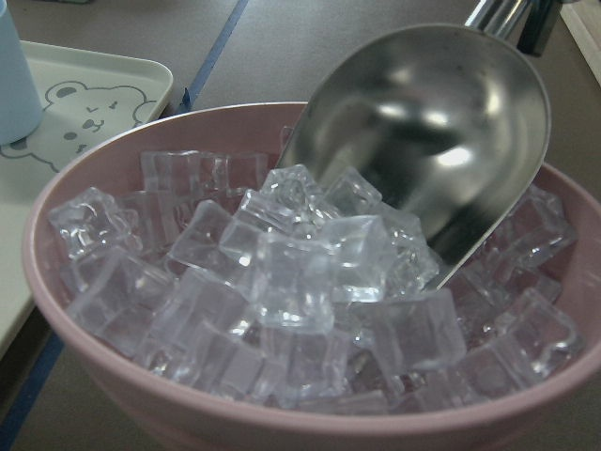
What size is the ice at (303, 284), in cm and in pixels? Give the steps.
Physical span ≈ 2.3 cm
Opposite edges: (254, 279), (331, 287)
Span in pixels = √((331 − 254)² + (287 − 279)²) = 77 px
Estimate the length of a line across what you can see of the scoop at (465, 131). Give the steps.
Physical span ≈ 8.6 cm
Opposite edges: (359, 50), (531, 181)
Span in pixels = √((531 − 359)² + (181 − 50)²) = 216 px
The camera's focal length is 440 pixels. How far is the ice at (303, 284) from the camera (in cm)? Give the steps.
Depth = focal length × physical span ÷ span in pixels = 440 × 2.3 ÷ 77 = 13.1 cm
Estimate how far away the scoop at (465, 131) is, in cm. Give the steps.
Depth = focal length × physical span ÷ span in pixels = 440 × 8.6 ÷ 216 = 17.5 cm
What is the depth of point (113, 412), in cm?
21.0
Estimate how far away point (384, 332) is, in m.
0.126
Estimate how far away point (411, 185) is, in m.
0.178
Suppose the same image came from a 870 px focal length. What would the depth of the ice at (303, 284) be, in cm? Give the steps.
Depth = focal length × physical span ÷ span in pixels = 870 × 2.3 ÷ 77 = 26.0 cm
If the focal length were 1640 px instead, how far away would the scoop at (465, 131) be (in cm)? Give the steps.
Depth = focal length × physical span ÷ span in pixels = 1640 × 8.6 ÷ 216 = 65.3 cm
